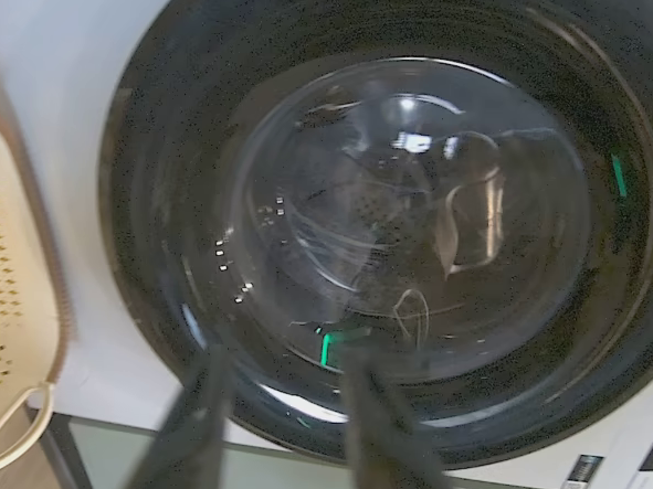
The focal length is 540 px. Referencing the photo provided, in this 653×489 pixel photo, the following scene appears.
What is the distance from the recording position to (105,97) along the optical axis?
17.23 inches

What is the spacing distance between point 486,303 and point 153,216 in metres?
0.298

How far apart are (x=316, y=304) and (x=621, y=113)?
0.290 meters

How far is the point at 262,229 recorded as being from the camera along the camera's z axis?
0.489 metres

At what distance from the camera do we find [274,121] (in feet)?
1.421

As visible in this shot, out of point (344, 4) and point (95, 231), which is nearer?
point (344, 4)

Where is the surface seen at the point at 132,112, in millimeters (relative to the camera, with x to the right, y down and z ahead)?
(-145, -99, 402)

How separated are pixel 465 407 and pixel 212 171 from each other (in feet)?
1.044

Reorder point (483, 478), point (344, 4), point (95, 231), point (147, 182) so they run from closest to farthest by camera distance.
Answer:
point (344, 4) < point (147, 182) < point (95, 231) < point (483, 478)

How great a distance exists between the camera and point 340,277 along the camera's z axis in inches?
19.92

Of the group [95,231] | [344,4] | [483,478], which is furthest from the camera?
[483,478]

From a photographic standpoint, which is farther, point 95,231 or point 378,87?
point 95,231

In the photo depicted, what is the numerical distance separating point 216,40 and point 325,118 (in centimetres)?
10.3

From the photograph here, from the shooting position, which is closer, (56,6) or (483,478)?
(56,6)

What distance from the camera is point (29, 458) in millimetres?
734

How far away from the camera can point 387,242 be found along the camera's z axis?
48.3cm

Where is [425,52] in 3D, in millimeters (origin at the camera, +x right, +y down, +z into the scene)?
(68, -133, 390)

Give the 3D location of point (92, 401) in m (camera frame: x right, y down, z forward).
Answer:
(-0.291, 0.195, 0.646)

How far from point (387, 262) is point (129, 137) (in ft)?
0.790

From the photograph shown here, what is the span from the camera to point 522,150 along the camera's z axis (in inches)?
16.72

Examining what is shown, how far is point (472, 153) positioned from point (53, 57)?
341 mm

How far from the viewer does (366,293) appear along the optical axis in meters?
0.509

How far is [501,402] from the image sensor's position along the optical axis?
50.4 cm
